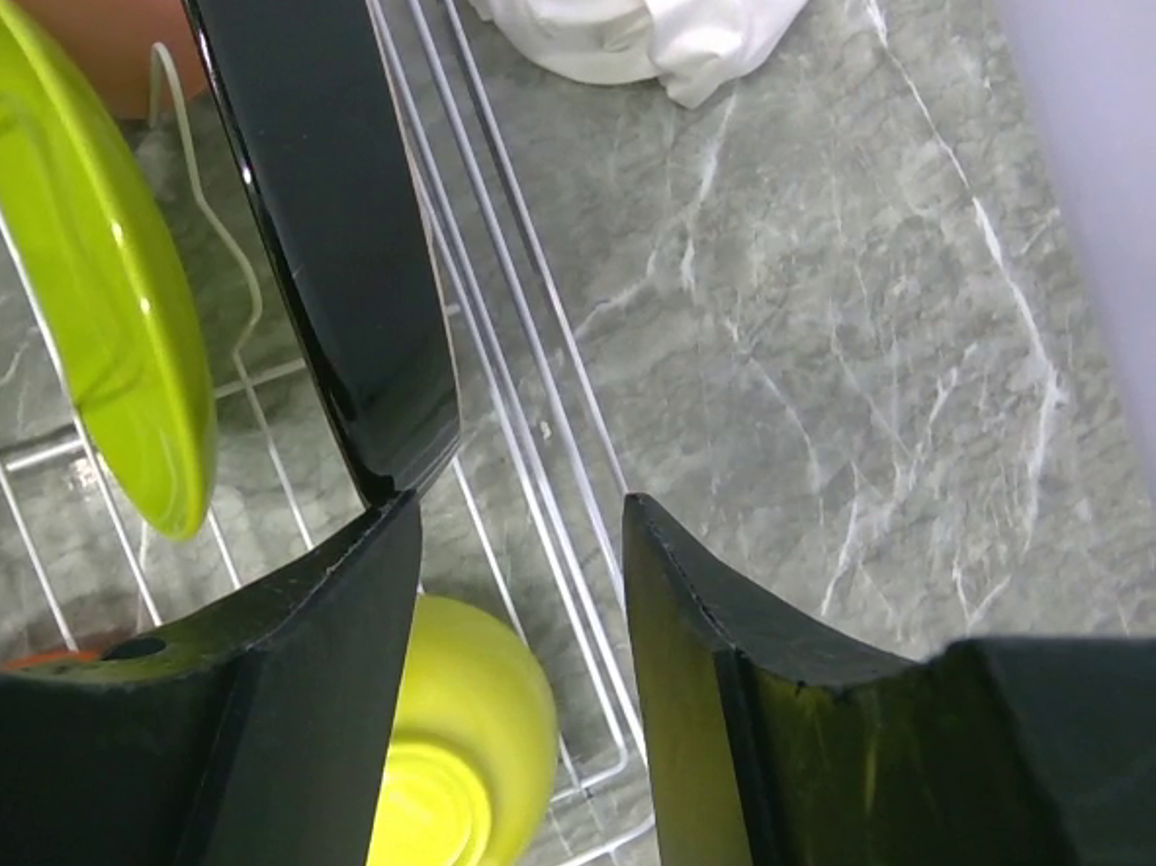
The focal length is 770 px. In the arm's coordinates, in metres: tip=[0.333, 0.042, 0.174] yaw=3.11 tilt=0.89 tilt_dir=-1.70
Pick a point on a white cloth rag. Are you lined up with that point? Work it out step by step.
White cloth rag: at (693, 20)
Spot straight below the gripper: (487, 466)
Offset right in the picture ≈ 0.074 m
Offset up in the picture ≈ 0.168 m
Picture right, in the arm's axes = (cos(yaw), sin(yaw)) = (cos(3.11), sin(3.11)) = (-1.000, 0.032)
Picture up, in the arm's axes = (-sin(yaw), cos(yaw)) = (-0.032, -1.000)
Move = offset right × picture right + offset up × picture up = 0.074 × (-1.000, 0.032) + 0.168 × (-0.032, -1.000) = (-0.079, -0.166) m
New position = tip + move = (0.333, 0.042) + (-0.079, -0.166) = (0.254, -0.124) m
Length of the move = √((-0.079)² + (-0.166)²) = 0.184 m
Lined up (within 0.02 m)? 0.184 ≥ 0.02, so no
